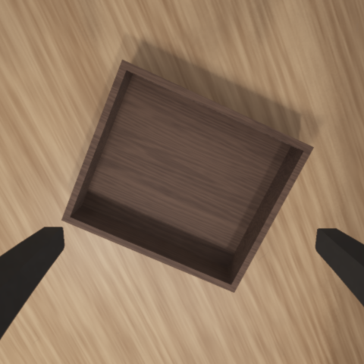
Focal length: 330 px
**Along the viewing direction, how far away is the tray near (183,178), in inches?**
10.7 in

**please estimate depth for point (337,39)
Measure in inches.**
9.8 in

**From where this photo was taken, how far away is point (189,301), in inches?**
11.8 in

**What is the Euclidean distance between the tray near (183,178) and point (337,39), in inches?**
6.2 in

